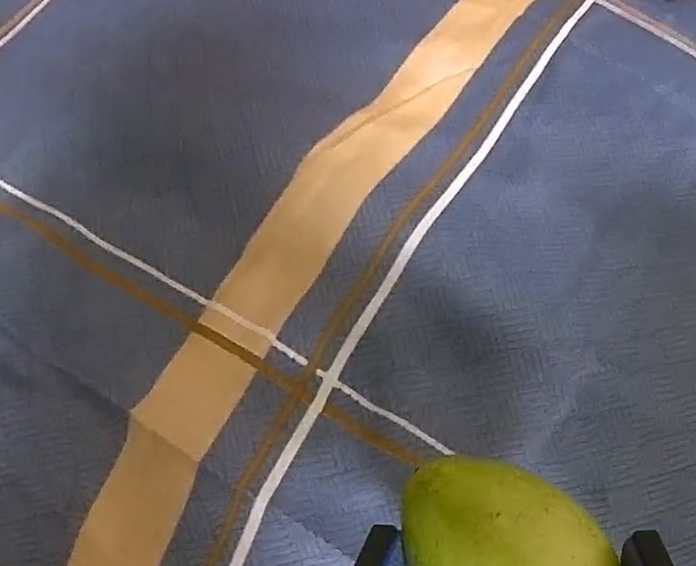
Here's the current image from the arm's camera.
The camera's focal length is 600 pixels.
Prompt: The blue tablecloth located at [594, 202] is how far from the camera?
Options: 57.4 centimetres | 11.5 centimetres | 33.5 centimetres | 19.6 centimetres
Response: 19.6 centimetres

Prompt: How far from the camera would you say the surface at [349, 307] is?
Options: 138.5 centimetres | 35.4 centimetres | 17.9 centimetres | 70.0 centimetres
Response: 17.9 centimetres

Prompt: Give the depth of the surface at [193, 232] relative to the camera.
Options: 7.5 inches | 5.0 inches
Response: 7.5 inches

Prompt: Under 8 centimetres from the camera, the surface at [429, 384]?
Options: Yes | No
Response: No

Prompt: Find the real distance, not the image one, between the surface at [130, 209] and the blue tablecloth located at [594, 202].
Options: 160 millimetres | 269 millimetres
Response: 160 millimetres

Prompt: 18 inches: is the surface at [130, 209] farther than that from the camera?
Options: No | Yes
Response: No

